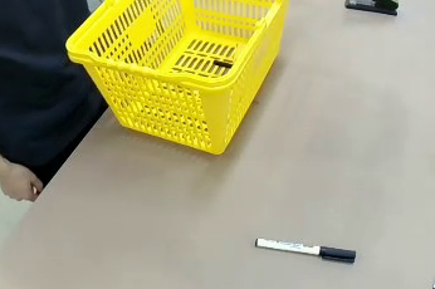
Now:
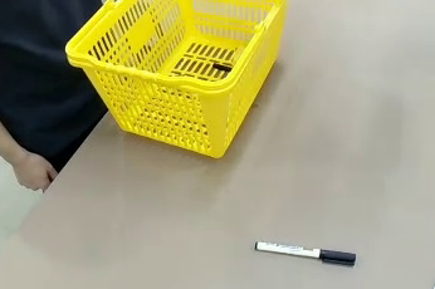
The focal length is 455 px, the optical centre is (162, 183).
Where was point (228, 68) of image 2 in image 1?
[228, 65]
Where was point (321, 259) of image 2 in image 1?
[321, 256]
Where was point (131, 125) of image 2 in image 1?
[131, 121]
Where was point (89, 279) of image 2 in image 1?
[89, 275]
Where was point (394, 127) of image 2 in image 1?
[394, 125]
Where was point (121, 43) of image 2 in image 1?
[121, 39]
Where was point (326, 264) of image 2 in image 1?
[326, 261]
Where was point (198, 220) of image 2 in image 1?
[198, 217]
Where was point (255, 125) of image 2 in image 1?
[256, 121]
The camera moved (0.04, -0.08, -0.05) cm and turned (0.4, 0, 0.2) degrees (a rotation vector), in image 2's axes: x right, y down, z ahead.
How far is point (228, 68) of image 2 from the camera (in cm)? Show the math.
Match in image 1: (228, 65)
Lens distortion: small
With the camera's turn undone = (228, 65) rotated by (-0.4, 0, -0.2) degrees = (227, 68)
Shift in x = 227 − 228 = -1 px, too small to triangulate
Depth ≈ 81.9 cm
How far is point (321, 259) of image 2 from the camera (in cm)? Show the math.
Match in image 1: (321, 256)
Lens distortion: too large to triangulate
Depth ≈ 58.0 cm
